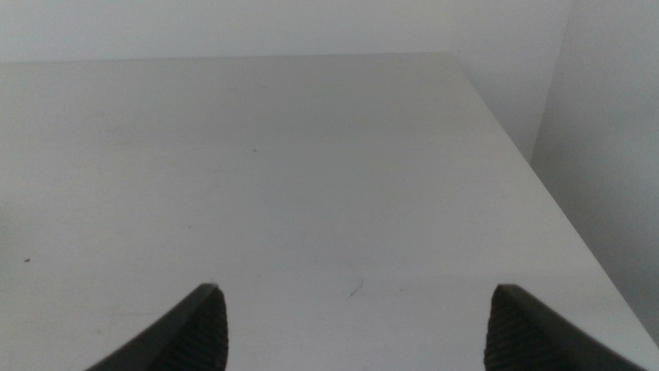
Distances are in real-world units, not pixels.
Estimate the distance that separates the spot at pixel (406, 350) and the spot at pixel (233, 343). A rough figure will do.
around 9 centimetres
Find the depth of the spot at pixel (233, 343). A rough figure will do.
around 27 centimetres
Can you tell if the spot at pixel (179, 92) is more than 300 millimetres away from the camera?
yes
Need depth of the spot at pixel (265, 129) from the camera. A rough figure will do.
around 47 centimetres
